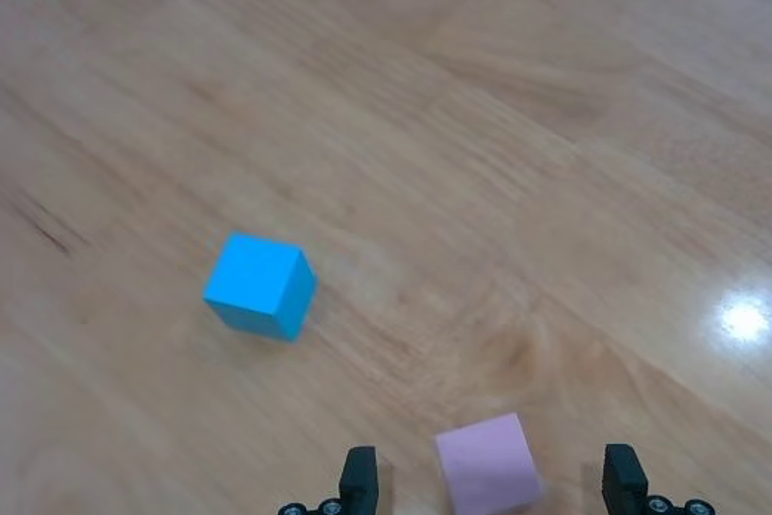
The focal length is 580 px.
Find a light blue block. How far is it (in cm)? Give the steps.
Location: (262, 284)
Endpoints: (212, 274), (311, 298)
Size in pixels = √((311 - 212)² + (298 - 274)²) = 102 px
Real size ≈ 4.0 cm
Distance = focal length × real size / size in pixels = 580 × 4.0 / 102 = 22.7 cm
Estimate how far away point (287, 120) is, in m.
0.293
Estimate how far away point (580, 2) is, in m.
0.328
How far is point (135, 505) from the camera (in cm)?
21.6
